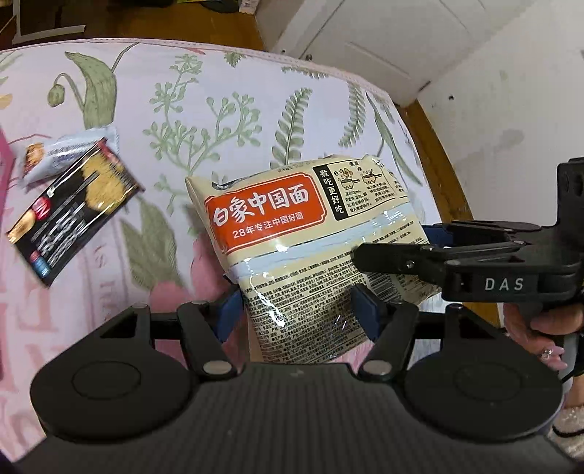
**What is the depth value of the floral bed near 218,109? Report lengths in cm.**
Maybe 27.5 cm.

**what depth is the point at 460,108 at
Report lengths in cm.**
Approximately 125.2 cm.

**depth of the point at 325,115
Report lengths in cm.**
35.4 cm or so.

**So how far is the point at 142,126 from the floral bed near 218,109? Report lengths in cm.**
8.8 cm

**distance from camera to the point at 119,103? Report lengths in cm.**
Its depth is about 21.9 cm.

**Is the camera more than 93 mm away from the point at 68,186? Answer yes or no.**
Yes

